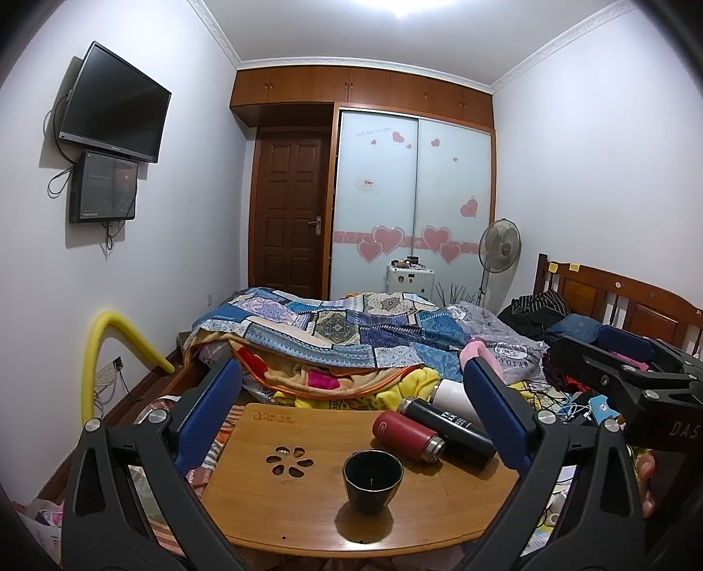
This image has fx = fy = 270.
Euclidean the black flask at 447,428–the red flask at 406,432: 0.07 m
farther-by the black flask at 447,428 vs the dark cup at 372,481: 0.09 m
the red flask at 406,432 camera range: 0.39 m
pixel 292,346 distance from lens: 0.80 m
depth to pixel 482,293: 2.09 m
